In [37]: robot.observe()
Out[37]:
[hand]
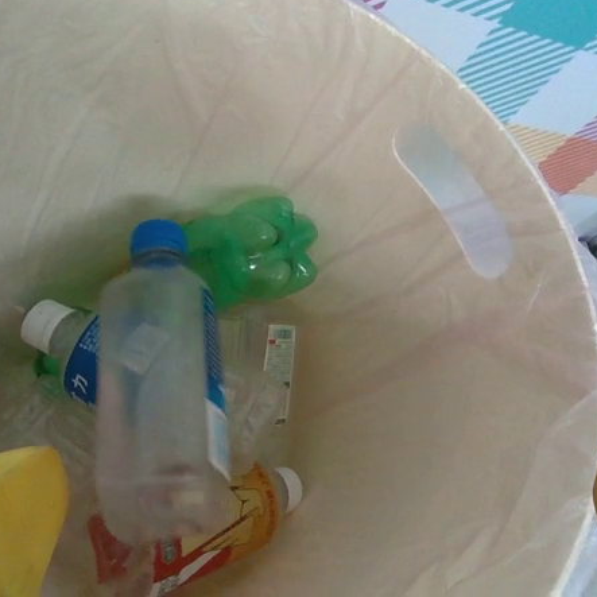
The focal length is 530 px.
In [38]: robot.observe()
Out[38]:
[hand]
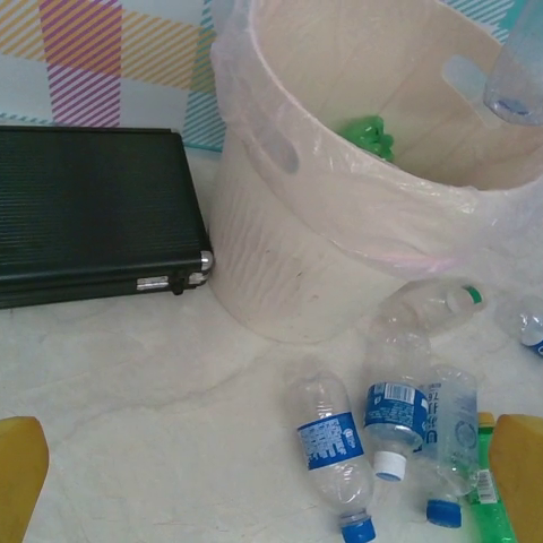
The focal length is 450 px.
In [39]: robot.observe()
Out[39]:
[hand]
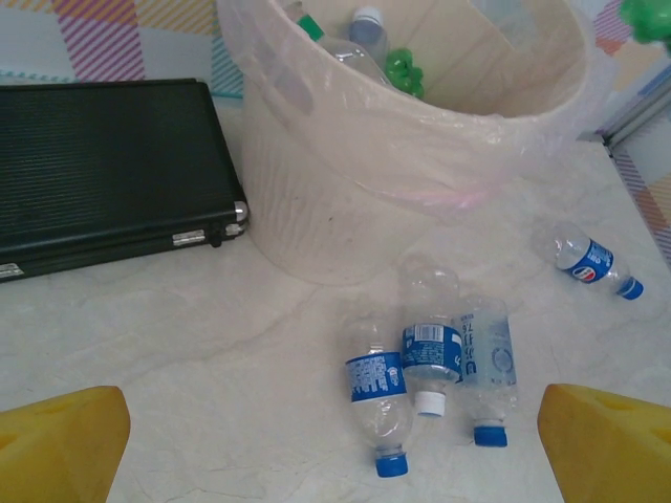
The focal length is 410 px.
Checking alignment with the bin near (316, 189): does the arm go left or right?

Left.

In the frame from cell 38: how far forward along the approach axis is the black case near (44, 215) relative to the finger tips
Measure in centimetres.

36 centimeters.

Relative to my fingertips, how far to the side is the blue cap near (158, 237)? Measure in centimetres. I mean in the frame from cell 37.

Left by 9 centimeters.

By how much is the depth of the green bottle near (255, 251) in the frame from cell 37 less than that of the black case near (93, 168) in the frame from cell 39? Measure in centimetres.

10 centimeters.

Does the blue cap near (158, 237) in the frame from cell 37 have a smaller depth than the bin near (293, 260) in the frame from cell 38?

Yep.

